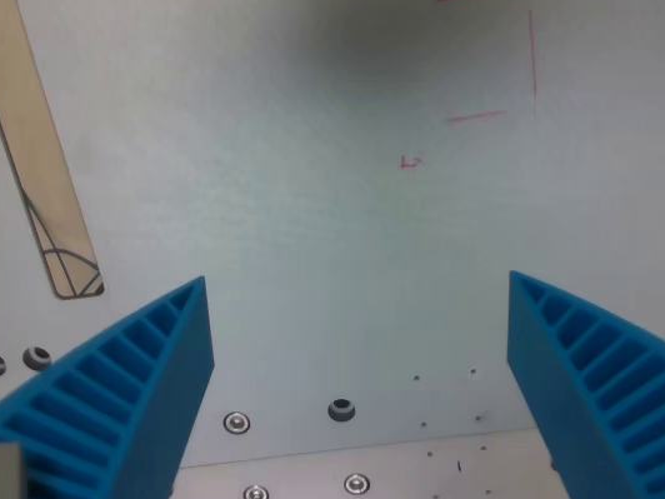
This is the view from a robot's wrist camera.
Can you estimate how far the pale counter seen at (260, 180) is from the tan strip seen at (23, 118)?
163mm
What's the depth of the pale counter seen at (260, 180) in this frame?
534mm
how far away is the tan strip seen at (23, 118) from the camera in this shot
518mm
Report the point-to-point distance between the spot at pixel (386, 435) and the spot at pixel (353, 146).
259mm
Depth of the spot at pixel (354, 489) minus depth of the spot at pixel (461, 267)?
108mm
